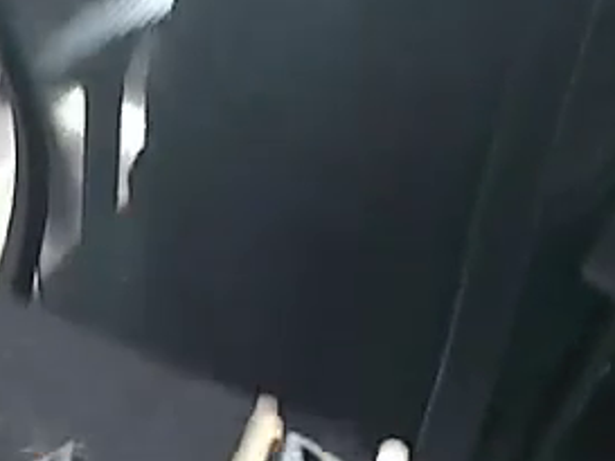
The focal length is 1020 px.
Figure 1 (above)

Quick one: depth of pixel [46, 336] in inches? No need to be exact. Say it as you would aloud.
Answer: Nineteen inches.
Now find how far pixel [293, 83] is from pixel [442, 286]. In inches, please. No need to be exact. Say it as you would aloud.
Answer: Six inches.
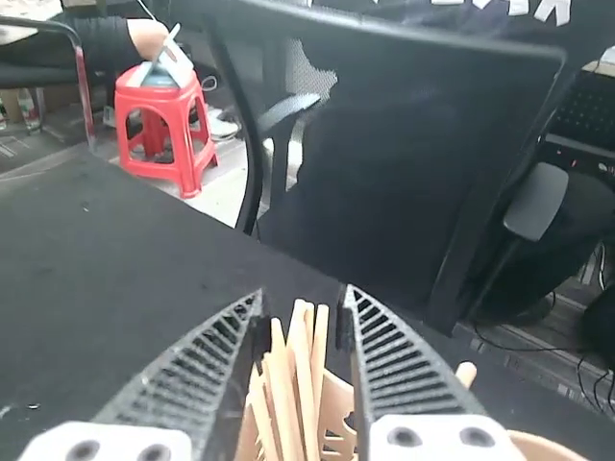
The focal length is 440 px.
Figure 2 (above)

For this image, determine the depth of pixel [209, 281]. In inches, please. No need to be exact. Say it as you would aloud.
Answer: Seventeen inches.
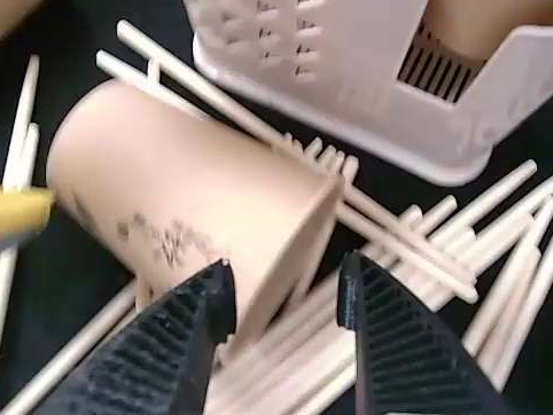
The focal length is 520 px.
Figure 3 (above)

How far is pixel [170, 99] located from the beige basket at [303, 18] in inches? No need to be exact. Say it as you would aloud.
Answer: Four inches.
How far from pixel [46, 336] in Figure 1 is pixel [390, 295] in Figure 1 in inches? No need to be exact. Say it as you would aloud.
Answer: Nine inches.
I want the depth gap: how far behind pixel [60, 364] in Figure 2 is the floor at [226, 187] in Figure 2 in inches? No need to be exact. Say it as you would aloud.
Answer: Forty-three inches.
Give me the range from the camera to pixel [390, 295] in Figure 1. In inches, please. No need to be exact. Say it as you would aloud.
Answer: Twenty-five inches.
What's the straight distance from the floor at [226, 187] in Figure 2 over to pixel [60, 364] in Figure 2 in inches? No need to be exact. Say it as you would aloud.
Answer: Forty-four inches.
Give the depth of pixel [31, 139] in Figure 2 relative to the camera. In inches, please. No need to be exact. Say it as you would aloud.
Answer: Sixty-three inches.
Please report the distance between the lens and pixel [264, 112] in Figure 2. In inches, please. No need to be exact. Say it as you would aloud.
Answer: Twenty-four inches.
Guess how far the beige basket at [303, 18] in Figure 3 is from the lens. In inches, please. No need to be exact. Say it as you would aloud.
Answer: Seven inches.
